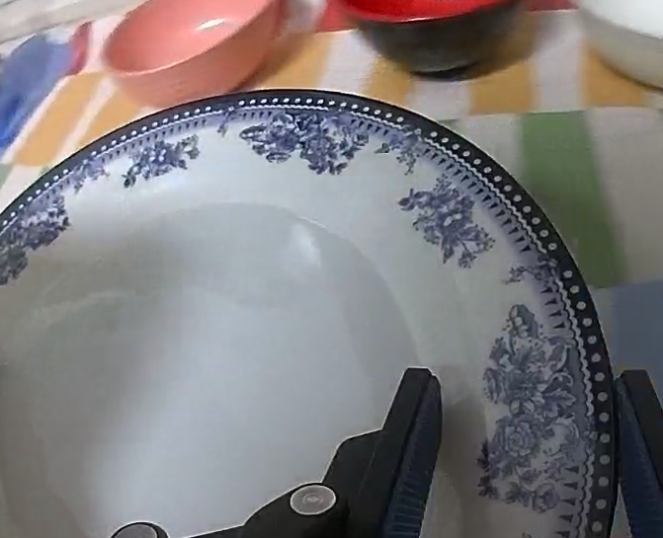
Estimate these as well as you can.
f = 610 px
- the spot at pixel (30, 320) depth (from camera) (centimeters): 17.7
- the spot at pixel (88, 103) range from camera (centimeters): 42.8
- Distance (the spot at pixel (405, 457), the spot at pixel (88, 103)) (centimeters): 41.8
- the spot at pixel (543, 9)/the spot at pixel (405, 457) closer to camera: spot at pixel (405, 457)
